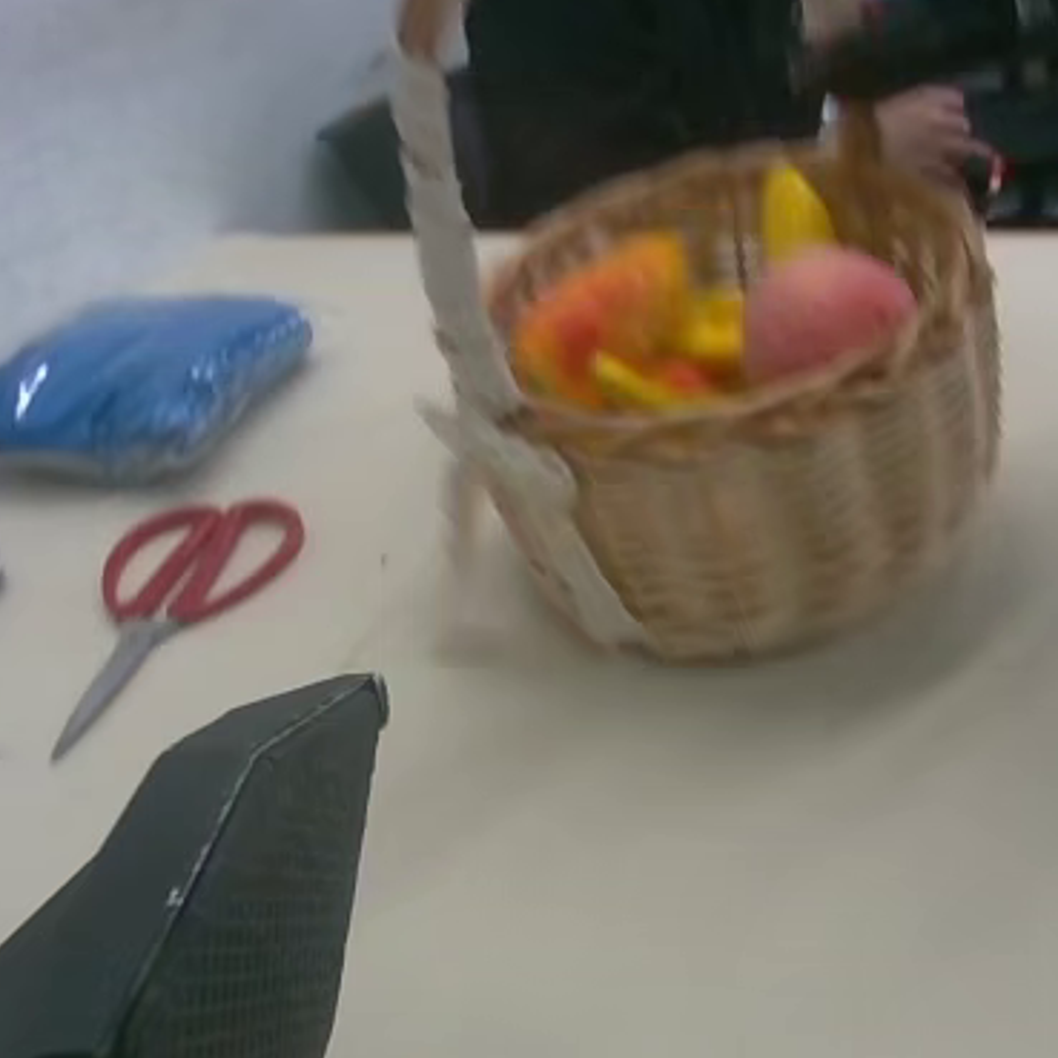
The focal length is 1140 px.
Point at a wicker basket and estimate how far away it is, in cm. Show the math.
Location: (735, 529)
Endpoints: (437, 316), (983, 244)
Apparent span = √((983 − 437)² + (316 − 244)²) = 551 px
Real span ≈ 17.3 cm
Distance from the camera = focal length × real span / apparent span = 1140 × 17.3 / 551 = 35.8 cm
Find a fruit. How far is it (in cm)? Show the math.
Location: (830, 305)
Endpoints: (745, 335), (894, 276)
Apparent span = √((894 − 745)² + (335 − 276)²) = 160 px
Real span ≈ 5.2 cm
Distance from the camera = focal length × real span / apparent span = 1140 × 5.2 / 160 = 37.0 cm
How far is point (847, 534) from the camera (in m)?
0.351
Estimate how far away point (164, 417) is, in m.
0.566
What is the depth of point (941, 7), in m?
0.327
